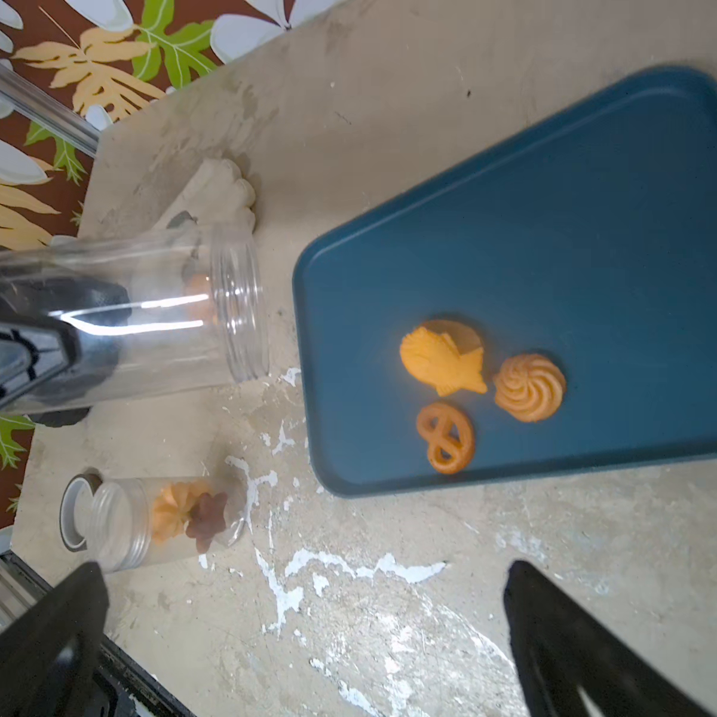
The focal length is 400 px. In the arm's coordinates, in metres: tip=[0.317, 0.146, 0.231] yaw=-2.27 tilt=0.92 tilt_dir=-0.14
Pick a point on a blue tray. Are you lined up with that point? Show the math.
Blue tray: pixel (609, 242)
Going straight down, the gripper lands at: (493, 520)
Error right in the picture ≈ 0.088 m
Error up in the picture ≈ 0.159 m
Picture right, in the arm's axes = (cos(yaw), sin(yaw)) = (cos(-2.27), sin(-2.27)) = (-0.644, -0.765)
Picture up, in the arm's axes = (-sin(yaw), cos(yaw)) = (0.765, -0.644)
Move = error right × picture right + error up × picture up = 0.088 × (-0.644, -0.765) + 0.159 × (0.765, -0.644) = (0.065, -0.170) m
New position = tip + move = (0.317, 0.146) + (0.065, -0.170) = (0.382, -0.024) m
Distance to move = √(0.065² + (-0.170)²) = 0.182 m
Lined up (within 0.02 m)? 0.182 ≥ 0.02, so no
